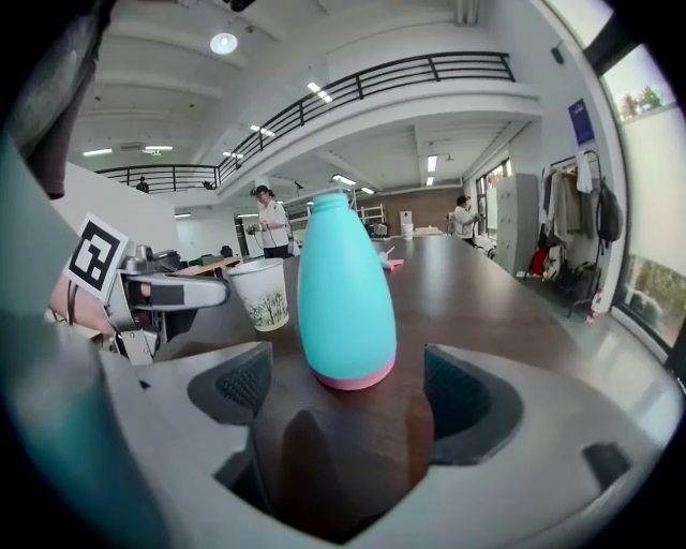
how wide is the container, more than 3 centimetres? Yep
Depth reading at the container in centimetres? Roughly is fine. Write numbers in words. Eleven centimetres
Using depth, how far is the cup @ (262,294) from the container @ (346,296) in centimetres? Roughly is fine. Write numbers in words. Fourteen centimetres
